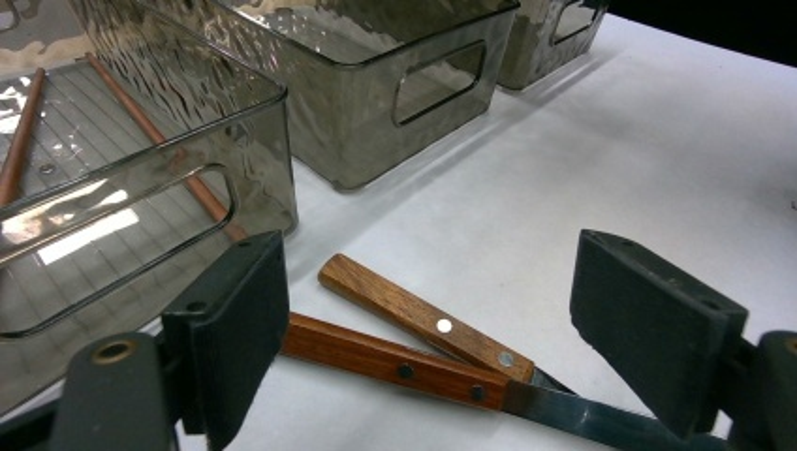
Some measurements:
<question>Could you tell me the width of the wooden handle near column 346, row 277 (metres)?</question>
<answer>approx. 0.013 metres</answer>
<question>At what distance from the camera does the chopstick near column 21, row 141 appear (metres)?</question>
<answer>approx. 0.232 metres</answer>
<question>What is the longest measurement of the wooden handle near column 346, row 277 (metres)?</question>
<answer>approx. 0.097 metres</answer>
